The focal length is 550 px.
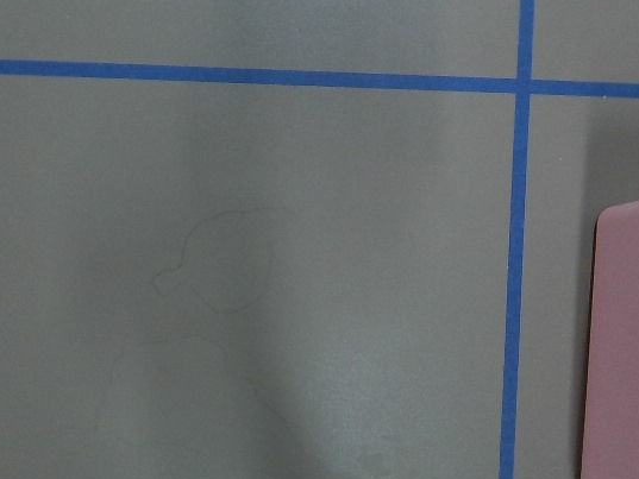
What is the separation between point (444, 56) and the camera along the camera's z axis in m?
0.375

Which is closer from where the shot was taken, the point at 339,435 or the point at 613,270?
the point at 613,270

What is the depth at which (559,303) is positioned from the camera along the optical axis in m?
0.379

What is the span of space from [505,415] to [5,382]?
0.346m

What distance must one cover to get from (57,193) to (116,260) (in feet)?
0.200

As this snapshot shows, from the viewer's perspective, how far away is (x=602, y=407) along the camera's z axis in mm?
350

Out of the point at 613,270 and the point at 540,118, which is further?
the point at 540,118

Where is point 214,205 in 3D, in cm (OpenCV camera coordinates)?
(-7.2, -2.4, 37.8)

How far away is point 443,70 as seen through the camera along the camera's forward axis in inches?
14.78

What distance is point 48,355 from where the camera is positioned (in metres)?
0.381

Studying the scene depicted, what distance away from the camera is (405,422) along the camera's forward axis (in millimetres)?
382

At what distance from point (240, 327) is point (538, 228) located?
8.51 inches

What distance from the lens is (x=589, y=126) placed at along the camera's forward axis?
0.376 meters

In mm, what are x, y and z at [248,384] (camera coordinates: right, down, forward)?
(-49, 100, 381)

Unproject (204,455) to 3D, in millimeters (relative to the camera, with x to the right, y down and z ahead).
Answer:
(-80, 150, 383)

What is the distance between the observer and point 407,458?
1.255ft

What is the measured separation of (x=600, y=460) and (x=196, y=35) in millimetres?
386

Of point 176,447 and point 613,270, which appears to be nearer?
point 613,270

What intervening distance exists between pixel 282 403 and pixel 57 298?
0.170 meters

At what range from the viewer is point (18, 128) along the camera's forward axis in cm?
37.7

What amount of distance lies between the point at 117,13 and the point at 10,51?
0.078m
